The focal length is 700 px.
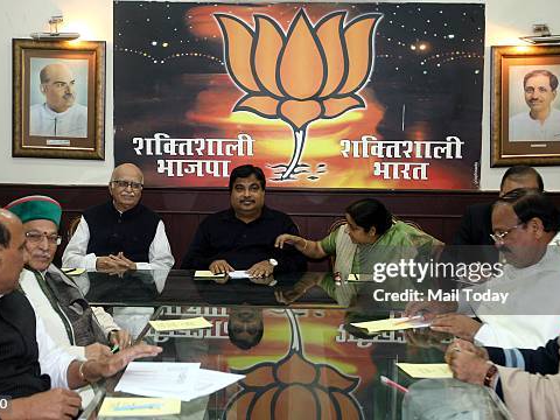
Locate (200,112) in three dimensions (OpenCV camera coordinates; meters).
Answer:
(-0.68, -0.83, 5.97)

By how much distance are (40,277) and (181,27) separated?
143 inches

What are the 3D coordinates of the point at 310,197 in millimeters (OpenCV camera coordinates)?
(263, -104, 5961)

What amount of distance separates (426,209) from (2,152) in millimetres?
3659

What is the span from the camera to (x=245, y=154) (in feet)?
19.7

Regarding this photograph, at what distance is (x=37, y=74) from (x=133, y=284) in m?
3.02

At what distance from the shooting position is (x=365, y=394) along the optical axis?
6.55ft

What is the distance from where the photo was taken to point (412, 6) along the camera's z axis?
5868mm

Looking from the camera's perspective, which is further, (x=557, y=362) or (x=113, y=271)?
(x=113, y=271)

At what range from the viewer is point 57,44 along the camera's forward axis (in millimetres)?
5952

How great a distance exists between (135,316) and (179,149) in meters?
3.08

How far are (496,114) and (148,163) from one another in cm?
296

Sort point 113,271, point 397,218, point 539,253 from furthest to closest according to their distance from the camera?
point 397,218 > point 113,271 > point 539,253

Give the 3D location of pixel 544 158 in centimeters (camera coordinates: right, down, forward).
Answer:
(222, -44, 584)

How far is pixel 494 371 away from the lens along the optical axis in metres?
2.03

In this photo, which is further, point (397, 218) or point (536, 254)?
point (397, 218)

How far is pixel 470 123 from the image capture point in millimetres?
5873

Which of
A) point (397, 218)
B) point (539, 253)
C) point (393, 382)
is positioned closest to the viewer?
point (393, 382)

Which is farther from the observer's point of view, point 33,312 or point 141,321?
point 141,321

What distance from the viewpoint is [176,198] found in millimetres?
6013

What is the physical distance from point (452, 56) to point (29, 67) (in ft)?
11.7

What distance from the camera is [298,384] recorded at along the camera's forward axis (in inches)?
82.5

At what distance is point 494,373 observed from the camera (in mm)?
2030
